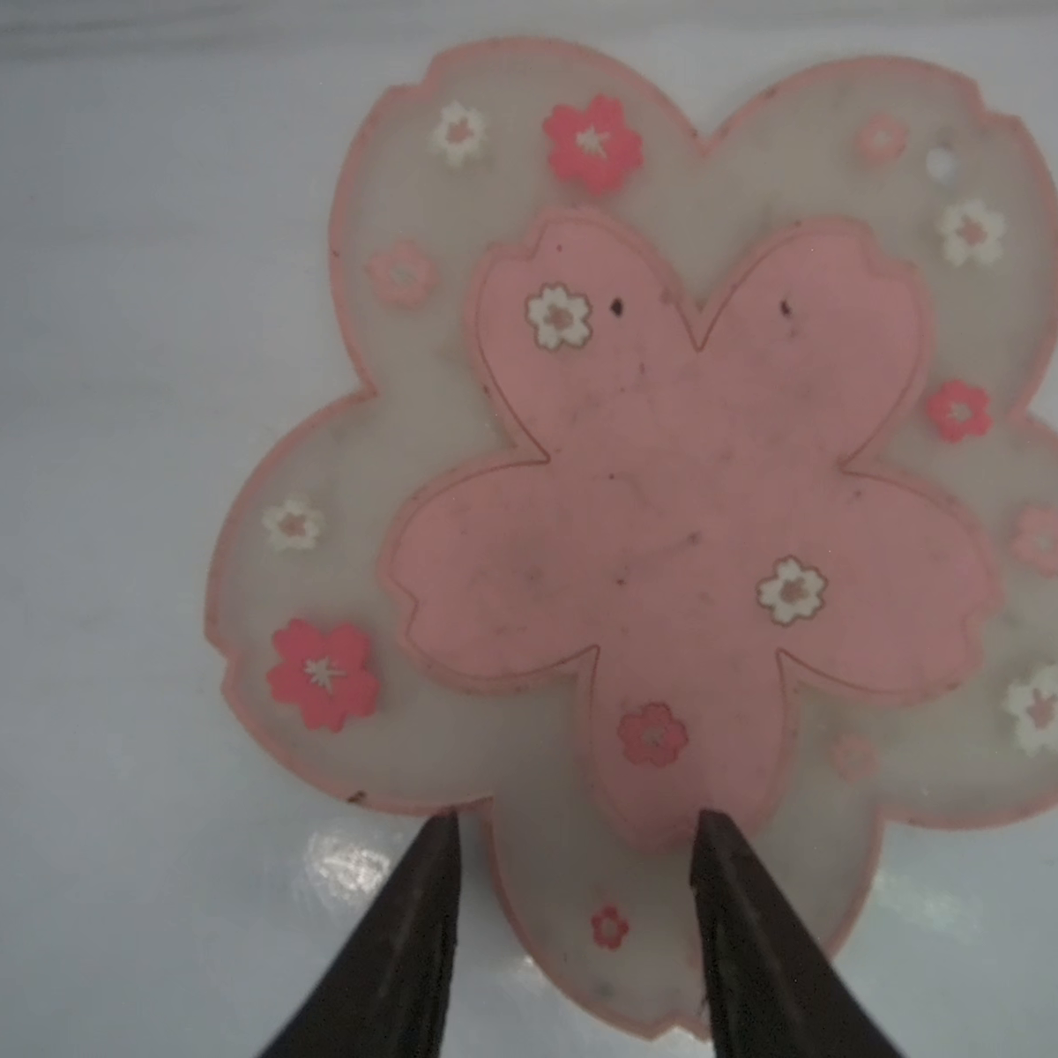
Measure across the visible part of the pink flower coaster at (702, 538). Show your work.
True size ≈ 15.2 cm
Edge pixels: (560, 987), (870, 59)
Size in pixels = sqrt((870 - 560)^2 + (987 - 59)^2) = 978 px
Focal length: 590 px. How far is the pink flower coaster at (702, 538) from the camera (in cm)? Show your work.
Distance from the camera = focal length * true size / size in pixels = 590 * 15.2 / 978 = 9.2 cm
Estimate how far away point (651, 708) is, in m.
0.10
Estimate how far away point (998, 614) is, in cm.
9.8
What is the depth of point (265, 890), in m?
0.10
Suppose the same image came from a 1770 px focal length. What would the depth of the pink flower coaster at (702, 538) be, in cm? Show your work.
Distance from the camera = focal length * true size / size in pixels = 1770 * 15.2 / 978 = 27.5 cm
